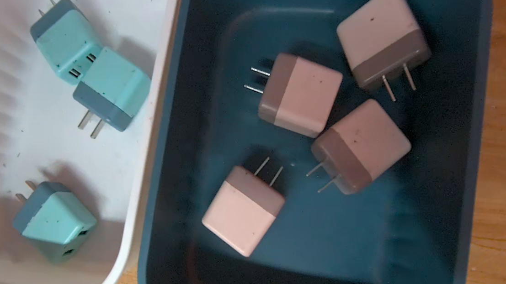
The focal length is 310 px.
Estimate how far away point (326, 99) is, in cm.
20.2
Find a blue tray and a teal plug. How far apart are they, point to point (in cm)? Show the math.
Blue tray: pixel (352, 278), depth ≈ 21.4 cm
Teal plug: pixel (54, 219), depth ≈ 22.7 cm
Offset across the image ≈ 21.8 cm
Depth offset = 22.7 - 21.4 = 1.3 cm
Straight-line distance = √(offset across the image² + depth offset²) = √(21.8² + 1.3²) = 21.8 cm
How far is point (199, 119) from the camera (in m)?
0.227
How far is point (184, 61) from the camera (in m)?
0.192
